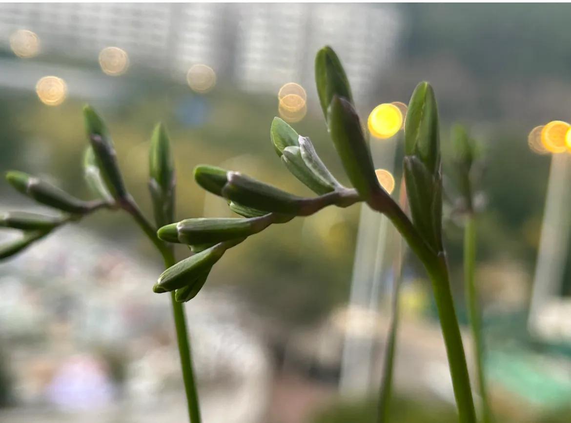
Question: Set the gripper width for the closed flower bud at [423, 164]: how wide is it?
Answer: about 6 millimeters

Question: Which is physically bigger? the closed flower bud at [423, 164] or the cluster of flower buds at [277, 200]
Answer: the cluster of flower buds

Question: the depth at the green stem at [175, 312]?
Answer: about 175 millimeters

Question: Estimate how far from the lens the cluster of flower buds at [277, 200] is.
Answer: about 135 millimeters

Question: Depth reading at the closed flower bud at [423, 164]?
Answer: about 139 millimeters

